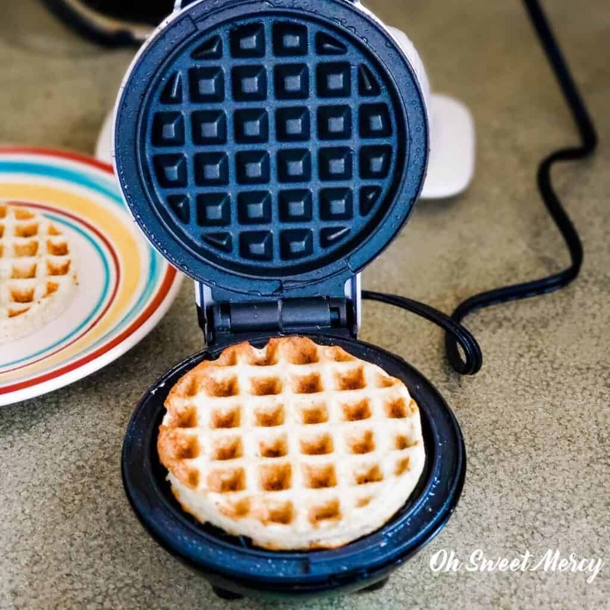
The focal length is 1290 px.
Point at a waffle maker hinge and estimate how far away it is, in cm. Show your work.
Position in the image: (277, 314)
Opposite edges: (198, 317), (358, 311)
Size in pixels = sqrt((358 - 198)^2 + (317 - 311)^2) = 160 px
Real size ≈ 6.9 cm
Depth = focal length * real size / size in pixels = 1290 * 6.9 / 160 = 55.6 cm
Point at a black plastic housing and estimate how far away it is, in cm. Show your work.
Position in the image: (297, 565)
Opposite edges: (136, 513), (460, 486)
Size in pixels = sqrt((460 - 136)^2 + (513 - 486)^2) = 325 px
Real size ≈ 11.8 cm
Depth = focal length * real size / size in pixels = 1290 * 11.8 / 325 = 46.8 cm
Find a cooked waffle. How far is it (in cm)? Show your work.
Position in the image: (291, 445)
Opposite edges: (159, 433), (423, 454)
Size in pixels = sqrt((423 - 159)^2 + (454 - 433)^2) = 265 px
Real size ≈ 10.2 cm
Depth = focal length * real size / size in pixels = 1290 * 10.2 / 265 = 49.7 cm
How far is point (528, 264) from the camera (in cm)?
68.7
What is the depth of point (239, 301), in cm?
54.6
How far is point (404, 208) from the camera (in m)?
0.537
